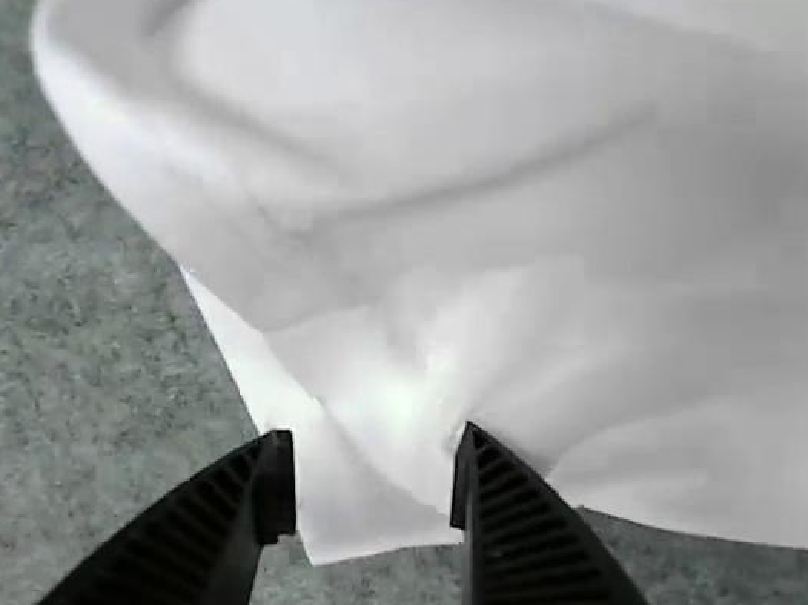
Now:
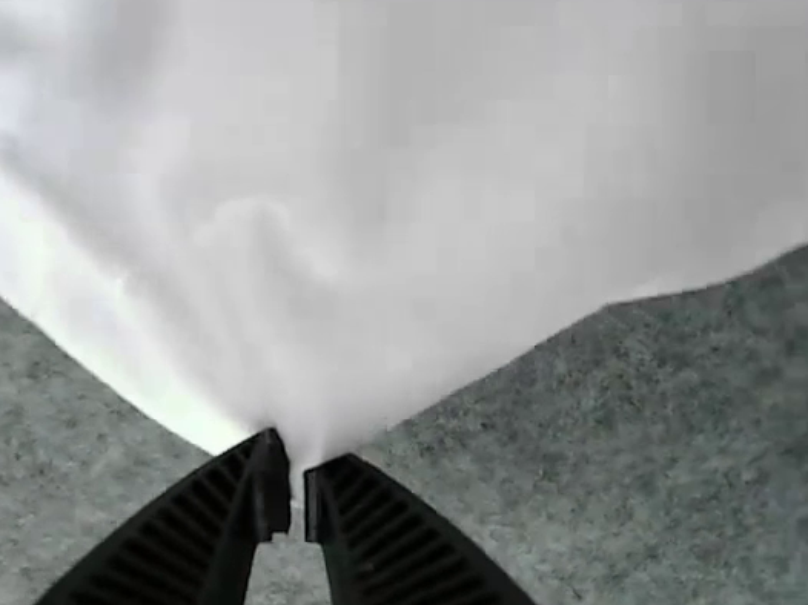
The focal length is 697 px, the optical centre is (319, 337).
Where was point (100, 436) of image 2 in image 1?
hidden
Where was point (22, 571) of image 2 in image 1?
out of view
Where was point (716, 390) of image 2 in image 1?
out of view
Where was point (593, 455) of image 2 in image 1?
out of view
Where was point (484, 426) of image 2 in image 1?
out of view
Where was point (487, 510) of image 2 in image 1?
out of view
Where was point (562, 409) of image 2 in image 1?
out of view
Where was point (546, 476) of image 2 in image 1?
out of view
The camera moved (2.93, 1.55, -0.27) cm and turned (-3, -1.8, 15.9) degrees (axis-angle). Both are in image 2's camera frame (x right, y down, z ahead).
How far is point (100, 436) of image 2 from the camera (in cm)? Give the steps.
In image 1: hidden, so can't triangulate
Depth ≈ 15.7 cm
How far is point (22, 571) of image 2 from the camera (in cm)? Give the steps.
In image 1: out of view, so can't triangulate
Depth ≈ 17.3 cm
